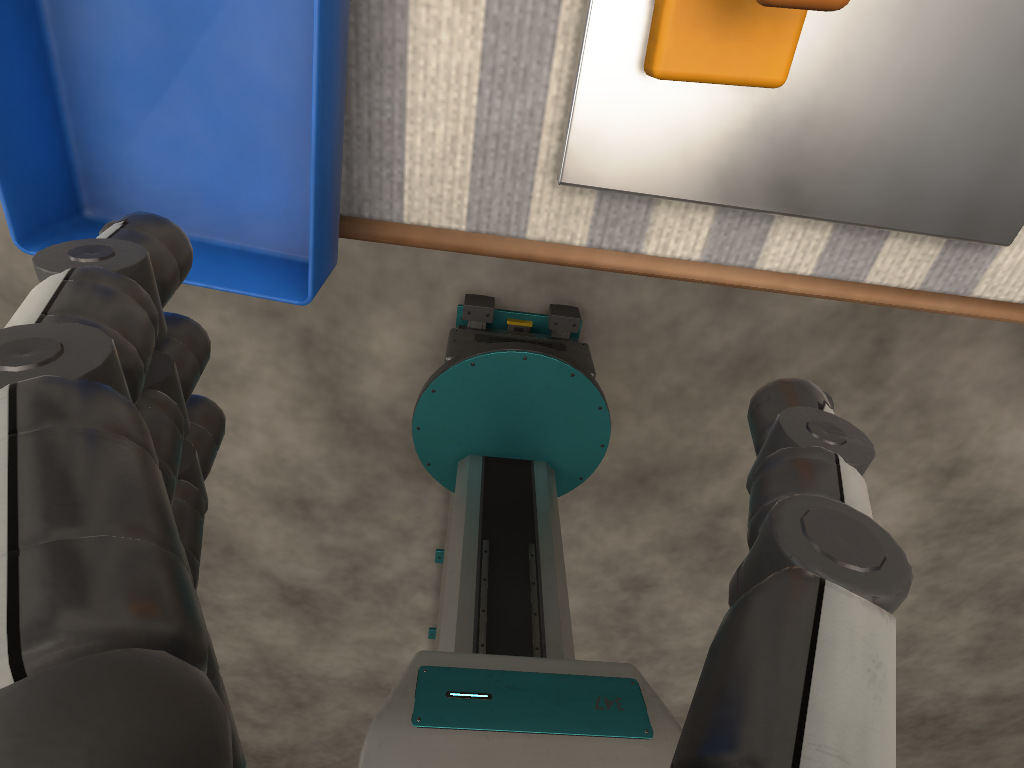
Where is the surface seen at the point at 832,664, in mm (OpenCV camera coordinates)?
(40, 35, 68)

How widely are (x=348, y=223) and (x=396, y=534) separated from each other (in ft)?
4.954

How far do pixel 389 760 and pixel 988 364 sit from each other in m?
1.649

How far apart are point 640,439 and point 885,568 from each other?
1.480m

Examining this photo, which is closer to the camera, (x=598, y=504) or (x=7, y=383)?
(x=7, y=383)

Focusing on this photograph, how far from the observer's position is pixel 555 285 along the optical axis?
1269 mm

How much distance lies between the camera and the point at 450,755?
0.551m

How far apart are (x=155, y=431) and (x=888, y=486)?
197.1 centimetres

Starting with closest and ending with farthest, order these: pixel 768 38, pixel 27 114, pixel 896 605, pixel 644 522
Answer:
pixel 896 605 → pixel 768 38 → pixel 27 114 → pixel 644 522

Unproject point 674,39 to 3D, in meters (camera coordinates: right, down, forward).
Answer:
(0.079, -0.167, 0.266)

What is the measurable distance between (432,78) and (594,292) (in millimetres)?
1000

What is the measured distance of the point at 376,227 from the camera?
1.193ft

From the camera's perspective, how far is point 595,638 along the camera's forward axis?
2.062 m

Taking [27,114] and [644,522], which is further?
[644,522]

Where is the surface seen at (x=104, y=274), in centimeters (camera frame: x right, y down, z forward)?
(-6.5, -1.7, 8.7)

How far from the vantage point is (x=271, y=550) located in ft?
5.796

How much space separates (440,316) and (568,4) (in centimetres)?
103.9

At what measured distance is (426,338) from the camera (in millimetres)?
1342

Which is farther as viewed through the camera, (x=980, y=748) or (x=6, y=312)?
(x=980, y=748)

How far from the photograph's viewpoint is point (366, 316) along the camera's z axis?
130.7 centimetres

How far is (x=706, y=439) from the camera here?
1530 mm

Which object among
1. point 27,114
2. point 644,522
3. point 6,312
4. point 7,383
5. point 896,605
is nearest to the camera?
point 7,383

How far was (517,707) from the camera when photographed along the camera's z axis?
60.1 centimetres
